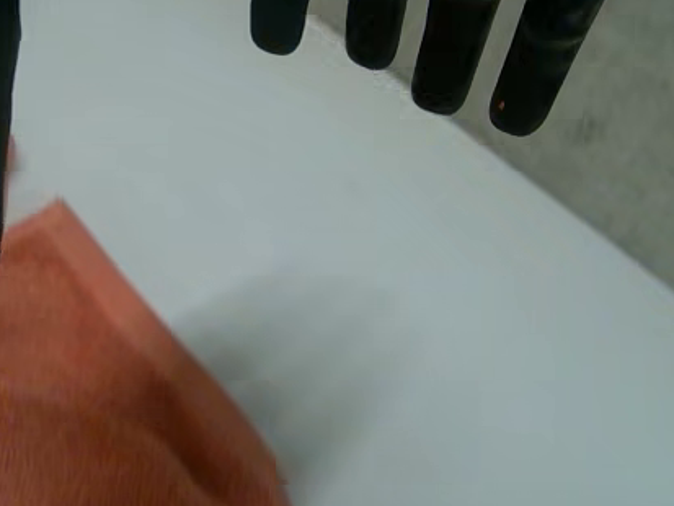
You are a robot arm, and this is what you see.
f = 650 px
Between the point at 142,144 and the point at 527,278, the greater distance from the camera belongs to the point at 527,278.
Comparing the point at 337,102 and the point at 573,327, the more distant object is the point at 337,102.
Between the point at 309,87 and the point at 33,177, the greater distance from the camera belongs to the point at 309,87.
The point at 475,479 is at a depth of 36.7 centimetres.
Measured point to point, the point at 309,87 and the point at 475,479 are 37.9 centimetres apart.
